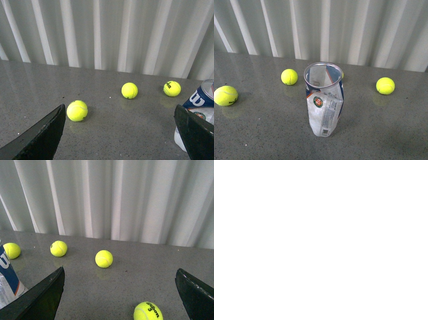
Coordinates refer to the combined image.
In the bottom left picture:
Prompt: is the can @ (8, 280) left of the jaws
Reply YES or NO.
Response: YES

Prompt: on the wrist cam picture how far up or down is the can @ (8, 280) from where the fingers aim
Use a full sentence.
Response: The TCP, moving up or down in the tool frame to center on the can @ (8, 280), needs to go 0.133 m down.

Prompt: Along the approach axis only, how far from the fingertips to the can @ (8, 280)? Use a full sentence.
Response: Ignoring sideways offset, the can @ (8, 280) is ahead of the fingertips along the tool axis by 0.115 m.

